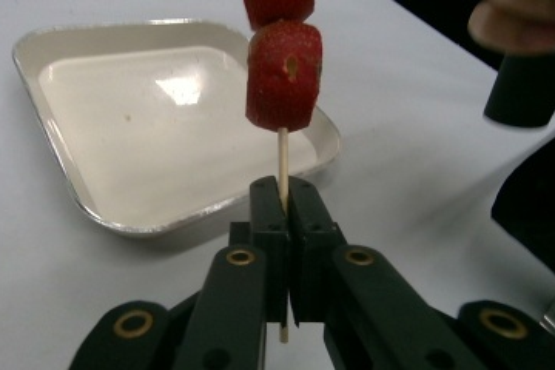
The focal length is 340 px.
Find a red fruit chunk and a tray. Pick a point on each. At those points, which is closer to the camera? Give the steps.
Red fruit chunk: pixel (284, 57), depth: about 7.2 cm
Tray: pixel (134, 87), depth: about 20.6 cm
Depths: 7.2 < 20.6
Answer: red fruit chunk
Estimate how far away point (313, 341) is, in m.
0.138
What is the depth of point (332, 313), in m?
0.065
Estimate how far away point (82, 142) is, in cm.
16.9
